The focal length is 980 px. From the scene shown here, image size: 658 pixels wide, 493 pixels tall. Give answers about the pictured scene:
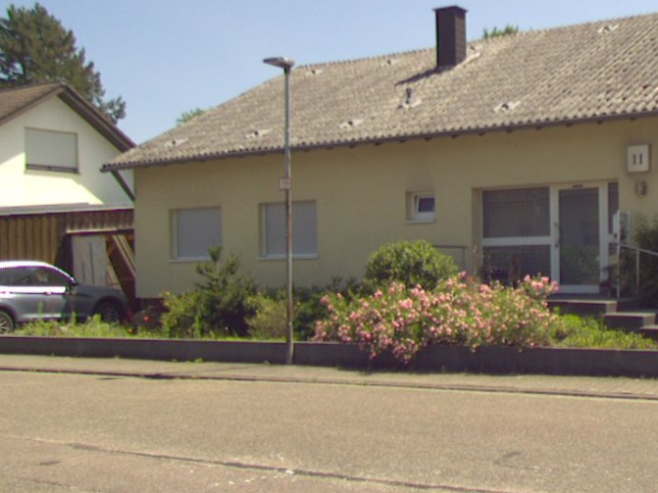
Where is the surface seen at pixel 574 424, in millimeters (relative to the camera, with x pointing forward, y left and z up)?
(10247, -2629, -1853)

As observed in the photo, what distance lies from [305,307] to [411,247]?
7.96 ft

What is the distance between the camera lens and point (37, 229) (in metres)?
25.9

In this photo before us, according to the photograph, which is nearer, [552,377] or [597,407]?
[597,407]

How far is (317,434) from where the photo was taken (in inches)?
386

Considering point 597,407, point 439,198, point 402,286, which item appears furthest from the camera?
point 439,198

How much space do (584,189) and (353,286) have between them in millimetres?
5363

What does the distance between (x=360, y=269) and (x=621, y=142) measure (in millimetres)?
6001

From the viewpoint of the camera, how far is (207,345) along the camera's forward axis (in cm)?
2058

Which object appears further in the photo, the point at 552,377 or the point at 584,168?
the point at 584,168

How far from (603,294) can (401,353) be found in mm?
4524

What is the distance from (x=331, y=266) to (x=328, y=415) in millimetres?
9576

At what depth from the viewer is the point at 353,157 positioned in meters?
20.3

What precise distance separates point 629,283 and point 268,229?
29.0 feet

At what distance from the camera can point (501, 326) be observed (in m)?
14.0

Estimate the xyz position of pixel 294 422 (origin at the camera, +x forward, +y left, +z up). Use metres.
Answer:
(10.59, 0.36, -1.85)

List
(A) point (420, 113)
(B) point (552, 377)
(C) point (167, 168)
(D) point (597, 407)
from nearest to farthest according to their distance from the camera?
(D) point (597, 407) < (B) point (552, 377) < (A) point (420, 113) < (C) point (167, 168)

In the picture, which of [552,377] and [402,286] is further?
[402,286]

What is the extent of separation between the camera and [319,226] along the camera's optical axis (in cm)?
2081

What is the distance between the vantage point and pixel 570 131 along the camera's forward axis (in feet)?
54.6

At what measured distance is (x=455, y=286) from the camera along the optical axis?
16297 millimetres

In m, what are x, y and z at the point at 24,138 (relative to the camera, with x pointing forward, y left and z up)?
(29.44, 8.81, 3.05)

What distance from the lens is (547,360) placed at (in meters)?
13.6
